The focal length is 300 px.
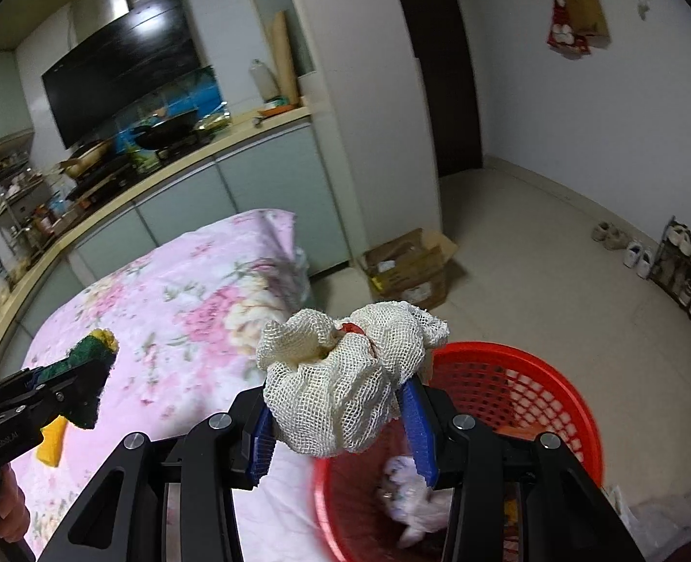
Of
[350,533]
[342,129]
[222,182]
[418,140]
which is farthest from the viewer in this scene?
[222,182]

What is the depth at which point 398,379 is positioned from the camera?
99 millimetres

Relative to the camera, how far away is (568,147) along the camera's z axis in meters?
1.28

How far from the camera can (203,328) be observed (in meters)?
0.29

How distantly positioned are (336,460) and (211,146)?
108.1 cm

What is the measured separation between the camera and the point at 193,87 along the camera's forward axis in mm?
1161

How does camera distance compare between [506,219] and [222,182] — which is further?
[506,219]

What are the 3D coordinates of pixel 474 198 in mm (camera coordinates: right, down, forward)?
(808, -519, 1701)

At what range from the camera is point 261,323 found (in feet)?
0.94

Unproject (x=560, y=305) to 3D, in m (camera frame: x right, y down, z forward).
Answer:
(0.860, 0.087, 0.966)

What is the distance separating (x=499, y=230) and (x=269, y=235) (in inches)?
52.92

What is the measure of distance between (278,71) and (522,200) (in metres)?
1.53

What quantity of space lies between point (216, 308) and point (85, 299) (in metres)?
0.41

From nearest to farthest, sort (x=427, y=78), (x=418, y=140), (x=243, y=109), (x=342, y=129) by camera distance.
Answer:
(x=342, y=129), (x=418, y=140), (x=243, y=109), (x=427, y=78)

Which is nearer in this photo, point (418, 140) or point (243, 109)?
point (418, 140)

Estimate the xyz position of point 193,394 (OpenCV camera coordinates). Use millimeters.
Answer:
(-133, 98, 224)

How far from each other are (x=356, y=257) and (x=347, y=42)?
0.88 metres

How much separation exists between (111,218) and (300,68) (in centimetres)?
91.4

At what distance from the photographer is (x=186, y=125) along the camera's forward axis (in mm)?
1031

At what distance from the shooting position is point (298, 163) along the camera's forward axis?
108.4 centimetres

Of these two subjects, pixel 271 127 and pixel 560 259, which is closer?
pixel 271 127

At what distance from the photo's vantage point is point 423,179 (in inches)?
39.17

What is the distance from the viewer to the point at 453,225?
60.18 inches
